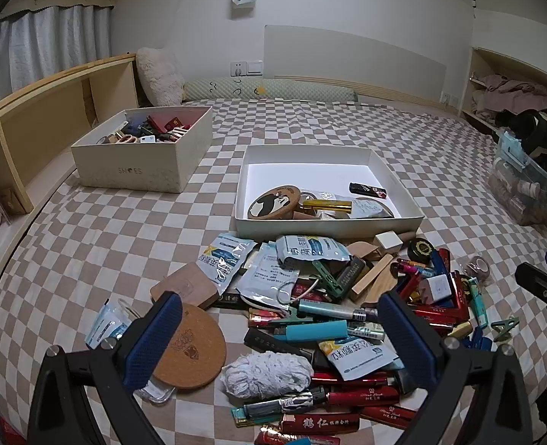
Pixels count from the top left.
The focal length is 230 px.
Could you estimate how much farther the point at (x=343, y=108) is from the camera than the point at (x=147, y=270)? Tell me briefly.
The point at (x=343, y=108) is farther by 67.6 centimeters.
Which object, the point at (x=206, y=174) or the point at (x=388, y=281), has more distance to the camera? Tell me briefly.
The more distant is the point at (x=206, y=174).
What is the depth value of the point at (x=242, y=239)? Tell me briefly.
Estimated at 33.7 centimeters.
Which of the point at (x=178, y=48) and the point at (x=379, y=269) is at the front, depth-wise? Tell me briefly.
That would be the point at (x=379, y=269).
Could you work out the distance between the point at (x=379, y=269) and the point at (x=388, y=281)? Tell me briefly.
Somewhere around 2.3 centimeters.
How far apart are the point at (x=343, y=108) and the point at (x=178, y=48) in real space, point to point? Tell me briefly.
Approximately 92.9 centimeters.
